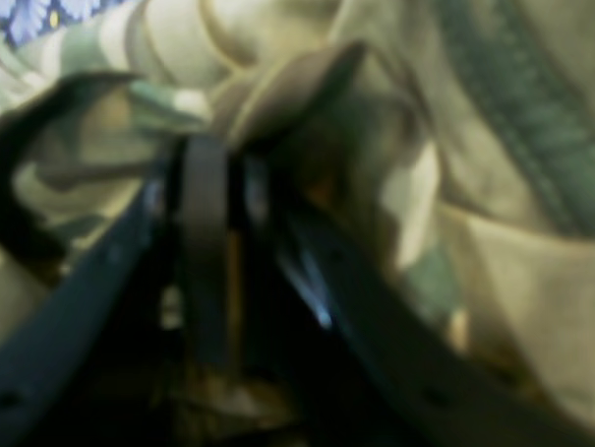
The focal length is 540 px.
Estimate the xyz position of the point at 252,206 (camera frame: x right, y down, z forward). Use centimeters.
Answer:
(-0.8, -0.3, 9.5)

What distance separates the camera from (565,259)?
0.080m

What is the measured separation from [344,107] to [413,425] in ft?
0.187

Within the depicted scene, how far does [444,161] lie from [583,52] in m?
0.024

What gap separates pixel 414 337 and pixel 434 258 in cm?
2.2

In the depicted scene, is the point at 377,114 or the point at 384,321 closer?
the point at 384,321

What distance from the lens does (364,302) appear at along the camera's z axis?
7.6 centimetres

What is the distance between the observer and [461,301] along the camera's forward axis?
0.087m

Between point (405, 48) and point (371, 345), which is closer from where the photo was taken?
point (371, 345)

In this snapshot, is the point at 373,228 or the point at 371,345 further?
the point at 373,228

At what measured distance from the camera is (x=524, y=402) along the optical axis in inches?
2.51

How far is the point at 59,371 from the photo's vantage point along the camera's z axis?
6.0cm

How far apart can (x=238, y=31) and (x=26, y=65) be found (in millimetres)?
99

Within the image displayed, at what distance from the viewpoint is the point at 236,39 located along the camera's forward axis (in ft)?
0.366

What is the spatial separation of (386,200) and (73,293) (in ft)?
0.178

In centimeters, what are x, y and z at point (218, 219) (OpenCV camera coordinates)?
(-1.4, -0.1, 9.3)

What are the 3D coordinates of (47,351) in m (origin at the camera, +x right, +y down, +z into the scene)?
(-0.031, 0.016, 0.063)

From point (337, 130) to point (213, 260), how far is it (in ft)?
0.107

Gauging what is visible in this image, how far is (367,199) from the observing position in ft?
0.325

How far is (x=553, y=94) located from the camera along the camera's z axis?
7.8 cm

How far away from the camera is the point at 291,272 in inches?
3.39
